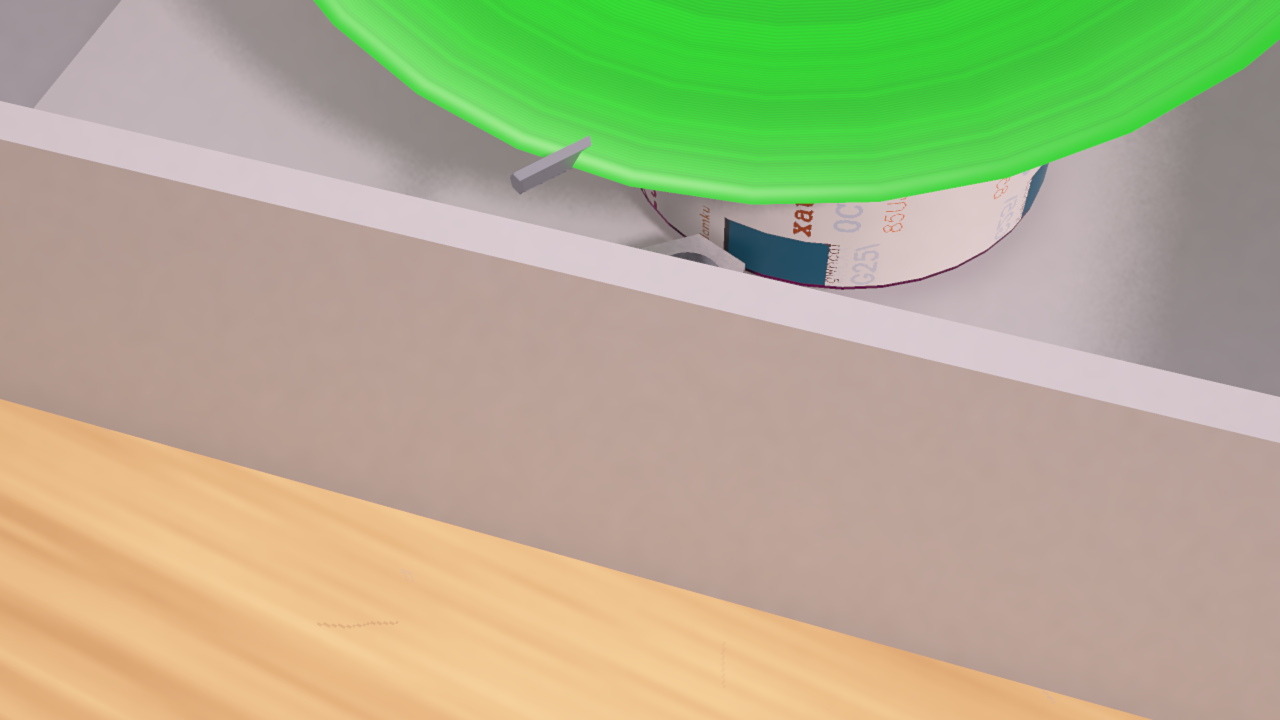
**For this image, determine the depth of the point at (1095, 621). Give it in cm. Reply in plain English.**
The depth of the point at (1095, 621) is 21.1cm.

**Is the point at (1146, 183) further away from the camera than the point at (754, 545)?**
Yes

**Tell me: the point at (677, 251) or the point at (432, 695), which is nearer the camera? Reply in plain English.**
Of the point at (677, 251) and the point at (432, 695), the shallower in depth is the point at (432, 695).

**So how far away from us is the point at (772, 183) in this picture, in cm? Reply in plain English.**
The distance from the camera to the point at (772, 183) is 23.7cm.

**What's the camera depth reading for the point at (572, 398), in cm? Reply in plain English.**
Looking through the camera, the point at (572, 398) is about 20.9cm away.

**If I drew a straight line from the point at (772, 183) to the point at (432, 695), how long would it be, in cm? Reply in plain English.**
Measured in 3D, the distance from the point at (772, 183) to the point at (432, 695) is 9.8cm.

**What distance separates the point at (572, 398) from the point at (1095, 621), in cm? Reply in plain English.**
A string stretched from the point at (572, 398) to the point at (1095, 621) would measure 8.2cm.

